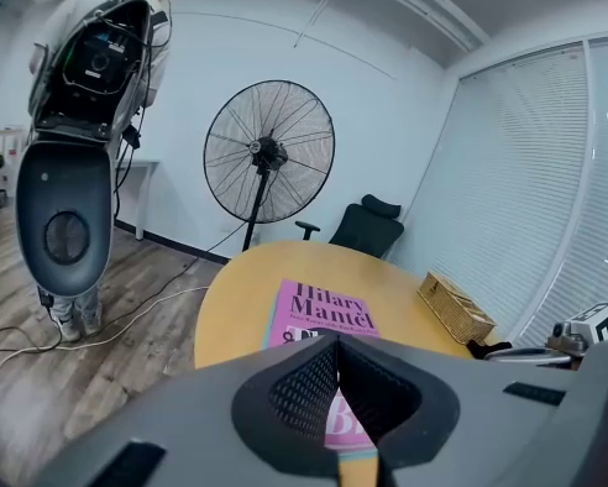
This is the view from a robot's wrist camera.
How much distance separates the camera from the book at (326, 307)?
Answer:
about 27.9 cm
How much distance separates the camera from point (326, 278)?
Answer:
about 51.4 cm
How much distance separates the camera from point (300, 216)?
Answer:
about 157.0 cm
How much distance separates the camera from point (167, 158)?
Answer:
about 134.1 cm
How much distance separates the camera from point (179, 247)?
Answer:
about 162.4 cm
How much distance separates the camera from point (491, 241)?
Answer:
about 61.7 cm
